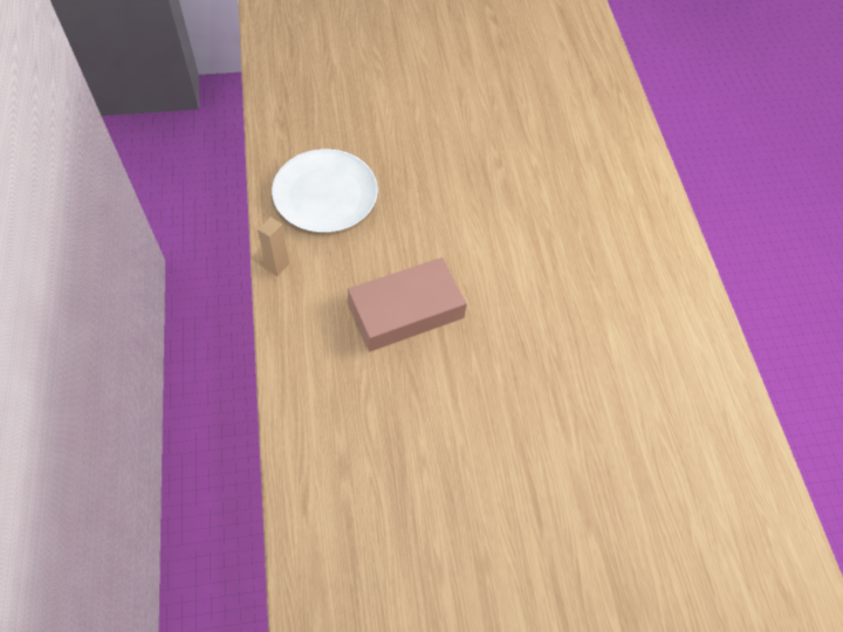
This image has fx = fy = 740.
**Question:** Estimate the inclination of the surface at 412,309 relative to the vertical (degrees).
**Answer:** approx. 90 deg

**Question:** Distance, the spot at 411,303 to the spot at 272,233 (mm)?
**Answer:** approx. 176 mm

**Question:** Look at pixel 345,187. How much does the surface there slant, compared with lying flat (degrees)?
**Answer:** approx. 0 deg

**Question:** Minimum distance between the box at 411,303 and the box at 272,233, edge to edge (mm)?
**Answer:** approx. 92 mm

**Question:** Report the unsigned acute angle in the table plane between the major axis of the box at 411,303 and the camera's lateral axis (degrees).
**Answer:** approx. 24 deg

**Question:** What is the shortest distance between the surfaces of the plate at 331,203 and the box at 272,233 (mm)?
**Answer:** approx. 44 mm

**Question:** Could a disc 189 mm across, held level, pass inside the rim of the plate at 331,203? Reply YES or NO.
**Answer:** NO

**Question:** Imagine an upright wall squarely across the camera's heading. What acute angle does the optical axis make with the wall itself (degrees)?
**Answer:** approx. 29 deg

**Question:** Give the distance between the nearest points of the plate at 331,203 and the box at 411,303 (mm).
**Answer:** approx. 96 mm

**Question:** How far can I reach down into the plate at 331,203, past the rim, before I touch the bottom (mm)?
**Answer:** approx. 12 mm

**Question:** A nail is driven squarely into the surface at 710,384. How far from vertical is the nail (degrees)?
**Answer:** approx. 0 deg

